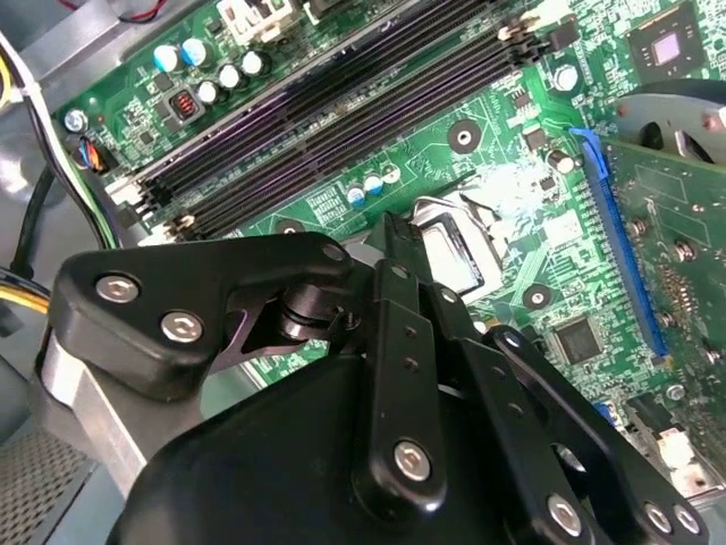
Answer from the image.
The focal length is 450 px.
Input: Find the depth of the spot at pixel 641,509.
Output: 8.0 centimeters
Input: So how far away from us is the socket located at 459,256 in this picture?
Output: 17.7 centimeters
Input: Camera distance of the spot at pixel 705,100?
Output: 10.2 centimeters
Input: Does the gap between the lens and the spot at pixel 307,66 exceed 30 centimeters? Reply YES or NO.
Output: NO
